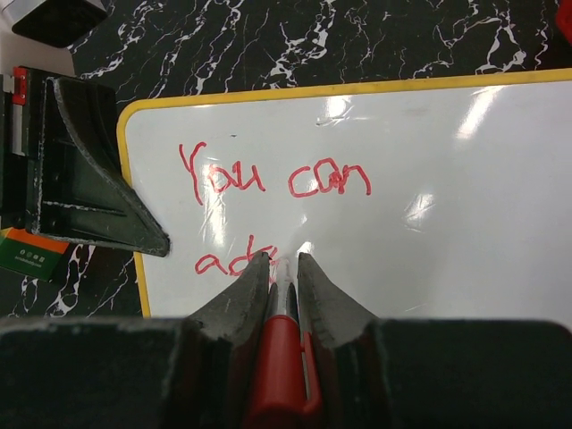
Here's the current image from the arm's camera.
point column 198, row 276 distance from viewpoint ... 22.8 cm
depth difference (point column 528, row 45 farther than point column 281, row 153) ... 16.3 cm
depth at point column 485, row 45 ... 37.4 cm
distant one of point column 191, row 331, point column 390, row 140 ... Point column 390, row 140
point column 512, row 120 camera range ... 17.5 cm
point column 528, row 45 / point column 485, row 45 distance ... 4.1 cm
